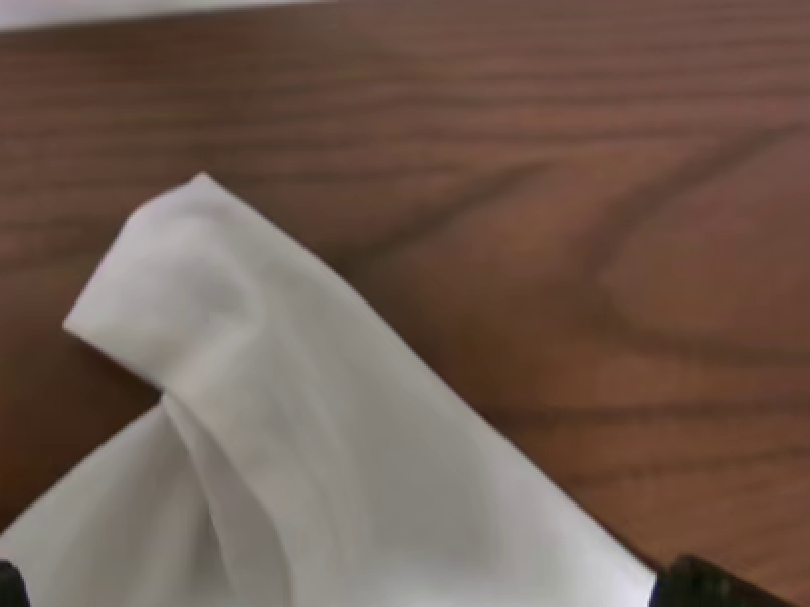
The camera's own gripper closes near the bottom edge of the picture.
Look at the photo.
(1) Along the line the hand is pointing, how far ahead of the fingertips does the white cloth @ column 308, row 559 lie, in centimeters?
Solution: 3.6
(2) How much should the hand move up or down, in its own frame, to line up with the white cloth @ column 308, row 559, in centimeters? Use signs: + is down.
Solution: 2.7
